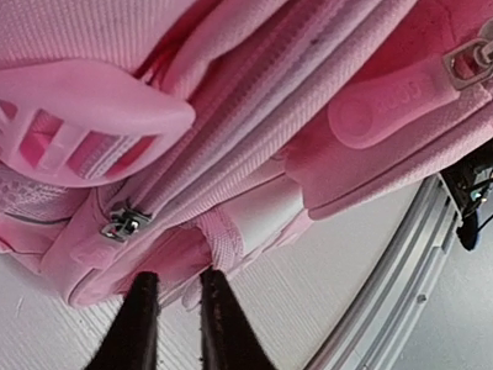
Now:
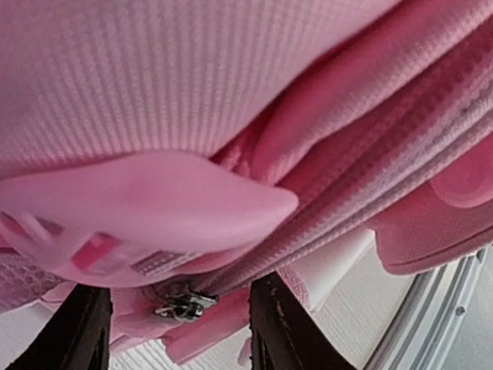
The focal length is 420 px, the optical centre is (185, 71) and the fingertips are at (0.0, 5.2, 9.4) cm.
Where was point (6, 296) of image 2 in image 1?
out of view
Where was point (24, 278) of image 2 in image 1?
out of view
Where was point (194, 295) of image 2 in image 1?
[131, 212]
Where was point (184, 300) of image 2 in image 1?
[124, 218]
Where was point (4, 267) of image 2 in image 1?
out of view
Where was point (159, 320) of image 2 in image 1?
[106, 241]
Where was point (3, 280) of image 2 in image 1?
out of view
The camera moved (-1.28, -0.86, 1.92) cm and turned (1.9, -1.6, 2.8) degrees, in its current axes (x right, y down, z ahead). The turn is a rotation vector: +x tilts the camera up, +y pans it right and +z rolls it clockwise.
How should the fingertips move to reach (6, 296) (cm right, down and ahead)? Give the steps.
Match in image 1: out of view, so can't triangulate
Depth by eye ≈ 8.4 cm
Right of the camera ≈ -4.2 cm
Down from the camera ≈ 5.3 cm
Offset = (right, down, depth) − fingertips = (-4.2, 5.3, 8.4) − (0.0, 5.2, 9.4) = (-4.2, 0.1, -1.0) cm
Would the fingertips close on that exact spot? maybe
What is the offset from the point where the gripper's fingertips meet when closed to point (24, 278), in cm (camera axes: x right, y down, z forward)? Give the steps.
Match in image 1: out of view, so can't triangulate
Depth by eye ≈ 7.8 cm
Right of the camera ≈ -3.5 cm
Down from the camera ≈ 4.4 cm
Offset = (right, down, depth) − fingertips = (-3.5, 4.4, 7.8) − (0.0, 5.2, 9.4) = (-3.5, -0.8, -1.6) cm
Would the fingertips close on that exact spot? maybe
